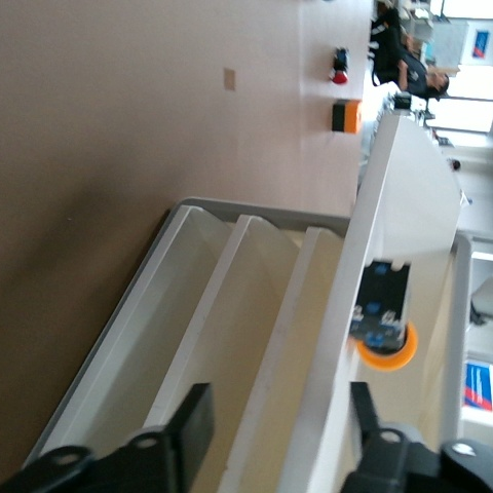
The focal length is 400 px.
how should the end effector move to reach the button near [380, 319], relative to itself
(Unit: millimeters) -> Right by 51 mm, up by 18 mm, forward by 62 mm
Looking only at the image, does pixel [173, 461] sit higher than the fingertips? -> No
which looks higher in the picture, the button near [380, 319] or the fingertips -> The button near [380, 319]
